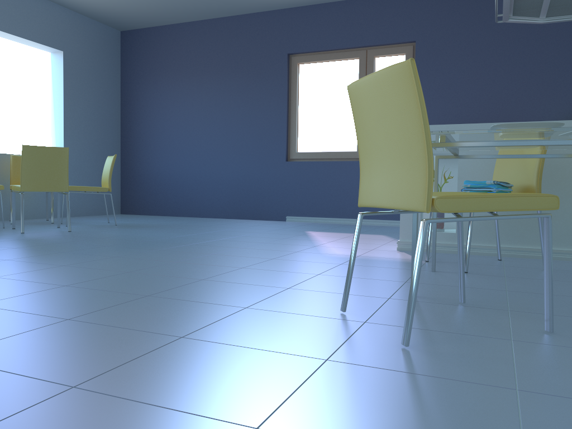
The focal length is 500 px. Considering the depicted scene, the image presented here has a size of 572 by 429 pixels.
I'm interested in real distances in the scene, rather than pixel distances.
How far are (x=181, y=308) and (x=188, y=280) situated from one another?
485 mm

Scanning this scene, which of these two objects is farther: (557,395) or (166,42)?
(166,42)

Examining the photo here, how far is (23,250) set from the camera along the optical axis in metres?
2.90

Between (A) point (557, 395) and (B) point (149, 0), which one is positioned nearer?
(A) point (557, 395)

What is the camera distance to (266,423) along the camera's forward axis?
0.81 metres

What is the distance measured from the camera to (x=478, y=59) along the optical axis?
5.01 m

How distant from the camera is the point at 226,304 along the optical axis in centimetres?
164

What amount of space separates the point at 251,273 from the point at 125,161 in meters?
5.13

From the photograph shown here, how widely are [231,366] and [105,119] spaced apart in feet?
20.2

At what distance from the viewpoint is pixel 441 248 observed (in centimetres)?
310

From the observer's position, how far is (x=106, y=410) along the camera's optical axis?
0.85 m

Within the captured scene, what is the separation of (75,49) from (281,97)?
2600mm

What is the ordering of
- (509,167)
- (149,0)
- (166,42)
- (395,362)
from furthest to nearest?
(166,42) > (149,0) > (509,167) > (395,362)

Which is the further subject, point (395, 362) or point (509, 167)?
point (509, 167)

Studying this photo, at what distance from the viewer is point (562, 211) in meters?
2.84

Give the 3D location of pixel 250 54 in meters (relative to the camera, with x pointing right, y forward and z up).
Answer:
(-0.43, 6.01, 1.94)

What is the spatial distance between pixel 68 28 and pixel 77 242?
3.76m

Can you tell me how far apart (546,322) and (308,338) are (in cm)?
66

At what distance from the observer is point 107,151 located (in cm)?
661

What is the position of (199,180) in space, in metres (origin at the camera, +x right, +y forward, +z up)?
(-1.12, 6.36, 0.43)

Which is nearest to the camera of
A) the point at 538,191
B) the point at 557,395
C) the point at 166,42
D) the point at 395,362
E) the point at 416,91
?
the point at 557,395

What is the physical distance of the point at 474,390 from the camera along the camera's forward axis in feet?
3.14

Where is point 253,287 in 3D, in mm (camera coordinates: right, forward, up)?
(-125, 1922, -283)
